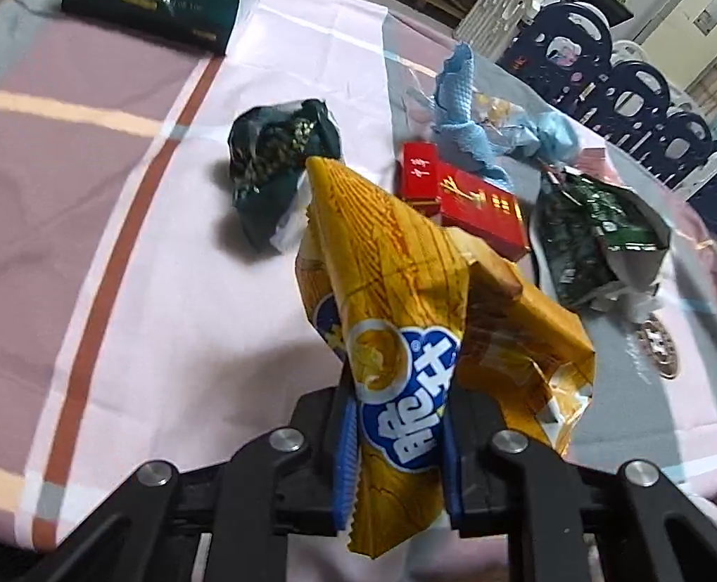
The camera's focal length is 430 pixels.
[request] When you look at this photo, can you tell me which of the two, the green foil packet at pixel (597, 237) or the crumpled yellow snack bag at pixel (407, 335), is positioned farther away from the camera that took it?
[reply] the green foil packet
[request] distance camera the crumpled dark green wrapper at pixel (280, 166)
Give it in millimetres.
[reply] 191 mm
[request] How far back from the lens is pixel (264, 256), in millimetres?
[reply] 214 mm
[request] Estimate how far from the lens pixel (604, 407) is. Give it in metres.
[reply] 0.267 m
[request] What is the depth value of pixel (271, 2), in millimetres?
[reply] 354 mm
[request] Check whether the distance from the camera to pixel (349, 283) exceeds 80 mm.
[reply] yes
